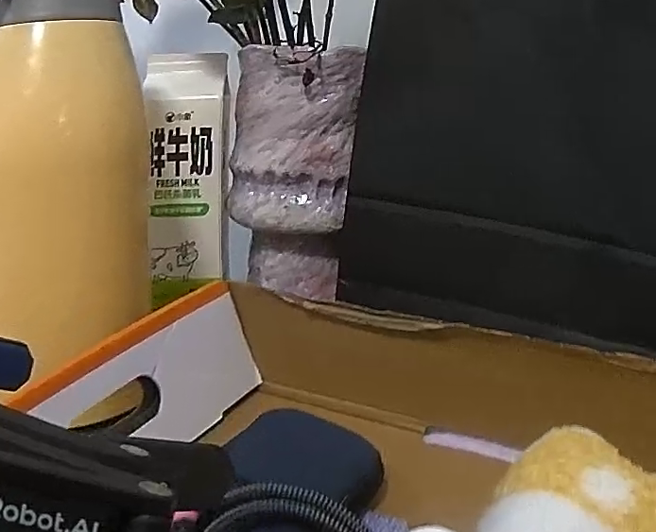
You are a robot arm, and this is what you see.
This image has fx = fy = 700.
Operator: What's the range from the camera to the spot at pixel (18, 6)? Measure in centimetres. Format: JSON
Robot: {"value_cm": 38.5}
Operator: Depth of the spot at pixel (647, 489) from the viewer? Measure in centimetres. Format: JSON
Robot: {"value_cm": 22.7}
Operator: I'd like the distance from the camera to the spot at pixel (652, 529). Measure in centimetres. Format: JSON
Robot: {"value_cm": 21.5}
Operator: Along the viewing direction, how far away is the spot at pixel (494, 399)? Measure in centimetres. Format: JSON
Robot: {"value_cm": 35.1}
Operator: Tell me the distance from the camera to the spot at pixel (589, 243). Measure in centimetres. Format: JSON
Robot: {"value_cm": 43.1}
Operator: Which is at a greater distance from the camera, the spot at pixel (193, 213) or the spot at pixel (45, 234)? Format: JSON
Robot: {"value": "spot at pixel (193, 213)"}
